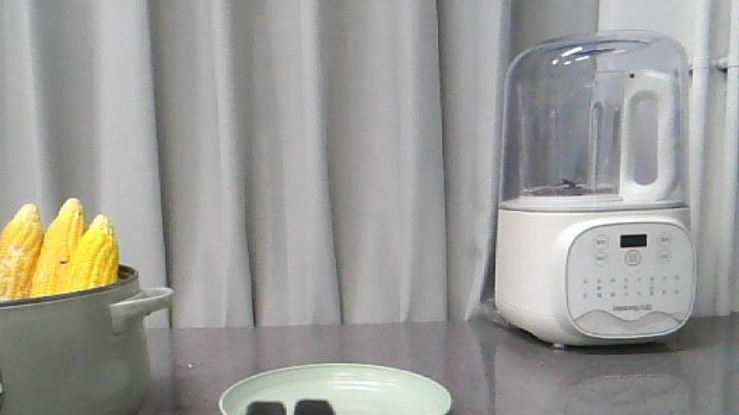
Input: In the real world, how long is the white blender seen at (594, 243)? In centimeters, please. Answer in JSON.
Output: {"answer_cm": 35.4}
